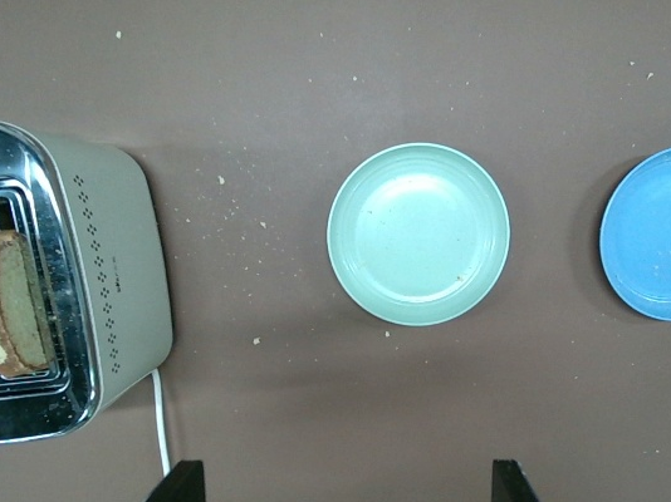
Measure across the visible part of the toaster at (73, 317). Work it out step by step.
Physical size ≈ 24.1 cm
Edges: (73, 139), (73, 429)
Size in pixels = 429 − 139 = 290 px
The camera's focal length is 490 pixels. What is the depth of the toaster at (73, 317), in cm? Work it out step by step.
Distance from the camera = focal length × physical size / size in pixels = 490 × 24.1 / 290 = 40.7 cm
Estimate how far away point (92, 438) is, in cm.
57.8
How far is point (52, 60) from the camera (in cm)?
50.7
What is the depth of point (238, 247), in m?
0.548
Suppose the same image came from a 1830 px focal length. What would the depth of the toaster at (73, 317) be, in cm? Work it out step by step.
Distance from the camera = focal length × physical size / size in pixels = 1830 × 24.1 / 290 = 152.1 cm
